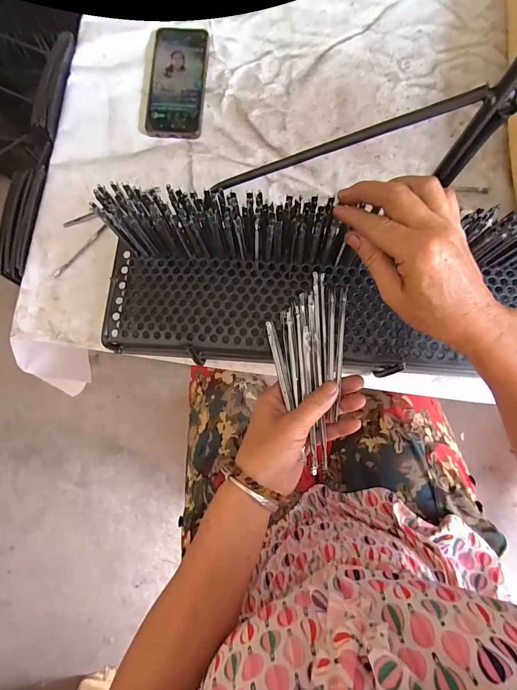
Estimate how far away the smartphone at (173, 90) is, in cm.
46.8
